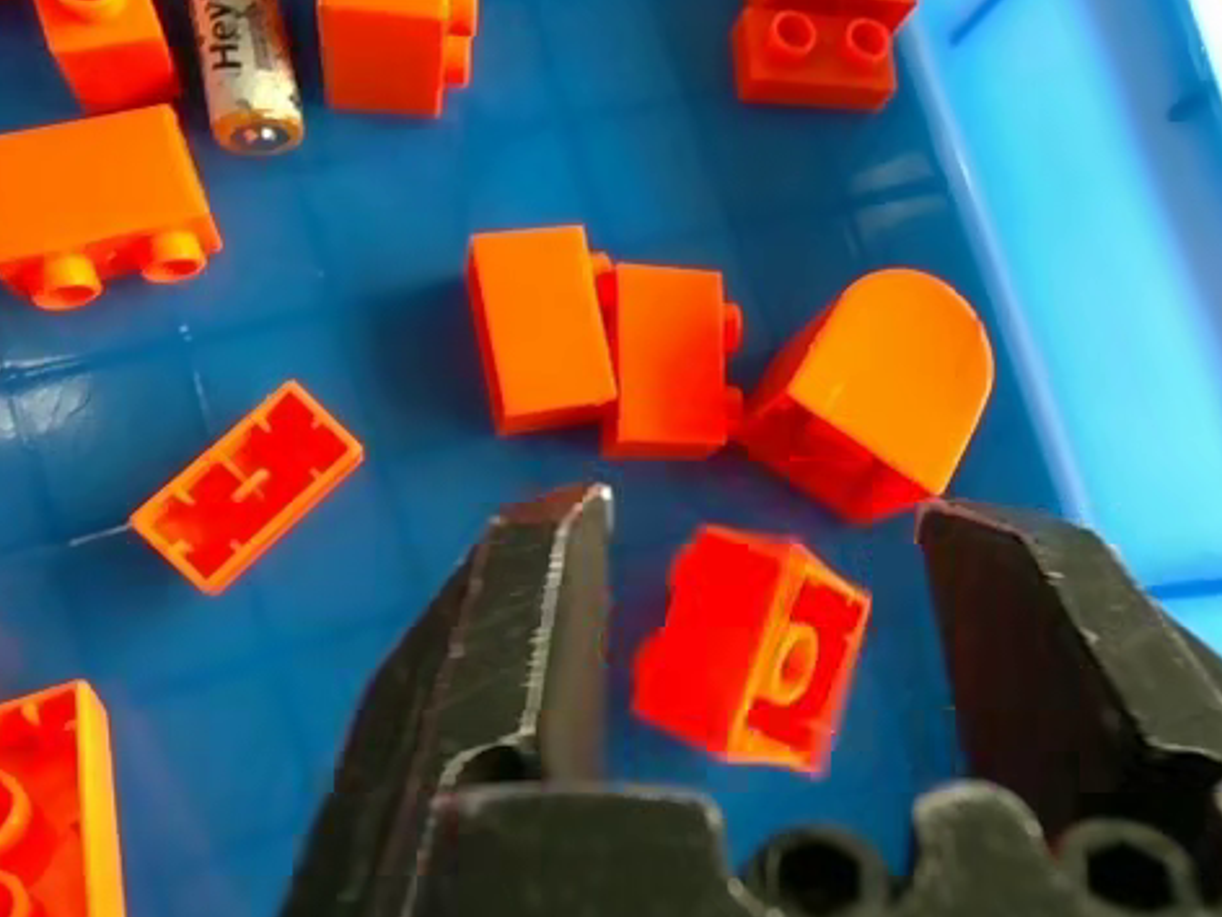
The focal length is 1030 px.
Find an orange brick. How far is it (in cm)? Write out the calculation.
Position in the image: (81, 203)
Edge pixels: (62, 124), (103, 277)
Apparent size = √((103 − 62)² + (277 − 124)²) = 158 px
Real size ≈ 2.2 cm
Depth = focal length × real size / apparent size = 1030 × 2.2 / 158 = 14.3 cm
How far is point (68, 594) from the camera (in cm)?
14.7
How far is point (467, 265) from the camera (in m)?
0.173
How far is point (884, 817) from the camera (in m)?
0.175
